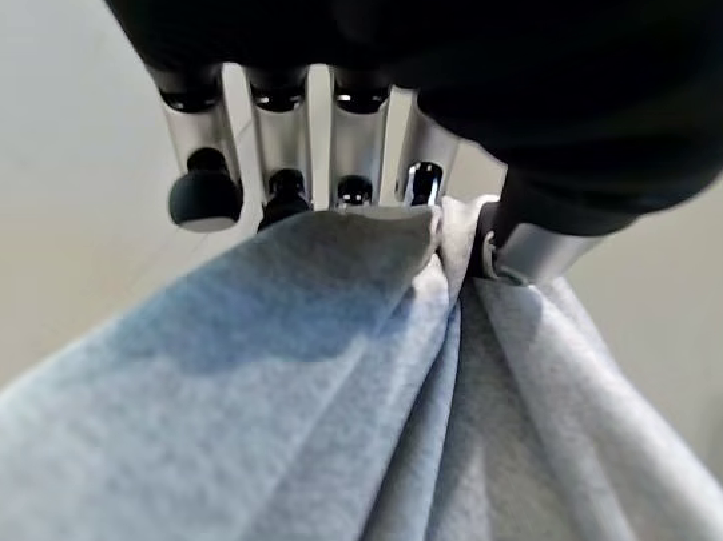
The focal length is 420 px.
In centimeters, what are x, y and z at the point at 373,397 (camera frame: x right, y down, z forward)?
(0.2, 2.7, 8.7)

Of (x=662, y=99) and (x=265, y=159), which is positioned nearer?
(x=662, y=99)

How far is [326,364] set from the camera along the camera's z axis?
85 millimetres

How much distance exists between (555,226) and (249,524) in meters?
0.078

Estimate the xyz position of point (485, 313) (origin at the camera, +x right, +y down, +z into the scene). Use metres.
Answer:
(0.033, 0.011, 0.112)

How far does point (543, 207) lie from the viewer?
8.2 centimetres

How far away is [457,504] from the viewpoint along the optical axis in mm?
93

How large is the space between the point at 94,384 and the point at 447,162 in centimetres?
10.4

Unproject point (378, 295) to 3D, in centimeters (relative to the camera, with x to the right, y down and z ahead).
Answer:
(0.4, 0.6, 9.6)

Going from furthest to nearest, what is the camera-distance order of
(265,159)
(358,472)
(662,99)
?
(265,159) > (358,472) > (662,99)

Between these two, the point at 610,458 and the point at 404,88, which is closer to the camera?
the point at 404,88

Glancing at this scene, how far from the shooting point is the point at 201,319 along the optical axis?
77mm

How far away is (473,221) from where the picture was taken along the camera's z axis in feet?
0.390

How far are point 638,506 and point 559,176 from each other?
0.072 meters

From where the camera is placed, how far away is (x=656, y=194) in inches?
2.60

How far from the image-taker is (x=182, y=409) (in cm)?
6.9

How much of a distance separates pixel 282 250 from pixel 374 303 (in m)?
0.024

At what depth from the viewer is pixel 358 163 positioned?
137 mm

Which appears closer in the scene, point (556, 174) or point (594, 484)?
point (556, 174)

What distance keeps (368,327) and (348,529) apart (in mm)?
39

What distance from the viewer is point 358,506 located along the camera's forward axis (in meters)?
0.079

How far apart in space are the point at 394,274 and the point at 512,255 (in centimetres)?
2.8

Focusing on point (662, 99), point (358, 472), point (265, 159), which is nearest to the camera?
point (662, 99)
